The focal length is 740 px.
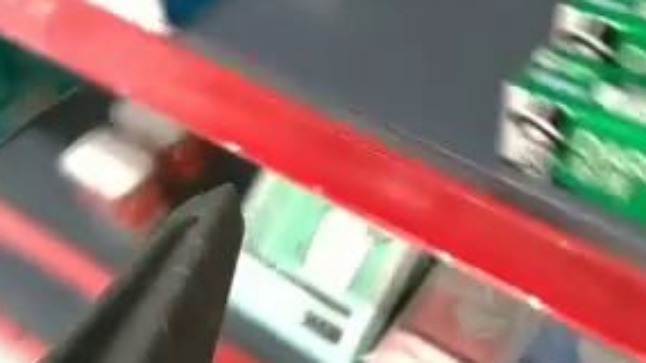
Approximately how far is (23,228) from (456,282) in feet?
1.558

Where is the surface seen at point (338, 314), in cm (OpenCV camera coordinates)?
(1.5, 12.4, 69.3)

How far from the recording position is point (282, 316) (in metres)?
0.718

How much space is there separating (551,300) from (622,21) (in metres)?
0.124

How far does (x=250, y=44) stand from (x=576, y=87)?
0.558ft

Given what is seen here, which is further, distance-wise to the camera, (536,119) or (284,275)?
(284,275)

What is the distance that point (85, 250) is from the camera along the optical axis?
0.822 meters

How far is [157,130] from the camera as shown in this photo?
32.54 inches

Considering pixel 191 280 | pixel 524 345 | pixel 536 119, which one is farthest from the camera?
pixel 524 345

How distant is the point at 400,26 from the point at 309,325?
0.391m

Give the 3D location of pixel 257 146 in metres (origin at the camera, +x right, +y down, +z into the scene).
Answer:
(-0.032, -0.017, 0.390)

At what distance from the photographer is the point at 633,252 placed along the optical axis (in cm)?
28.6

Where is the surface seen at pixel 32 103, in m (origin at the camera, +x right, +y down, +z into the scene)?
(-0.322, -0.086, 0.924)

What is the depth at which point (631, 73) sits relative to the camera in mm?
292

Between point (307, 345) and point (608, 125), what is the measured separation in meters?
0.483

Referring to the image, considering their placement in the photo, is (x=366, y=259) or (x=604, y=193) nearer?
(x=604, y=193)

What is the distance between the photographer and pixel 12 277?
120.0 centimetres

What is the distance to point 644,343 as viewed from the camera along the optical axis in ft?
0.948

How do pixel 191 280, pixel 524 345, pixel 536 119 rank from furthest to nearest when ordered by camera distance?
pixel 524 345, pixel 536 119, pixel 191 280

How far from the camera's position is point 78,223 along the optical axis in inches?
33.24

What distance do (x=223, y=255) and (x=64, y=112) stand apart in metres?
0.876

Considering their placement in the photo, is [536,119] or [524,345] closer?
[536,119]

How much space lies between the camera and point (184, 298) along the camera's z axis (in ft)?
0.354
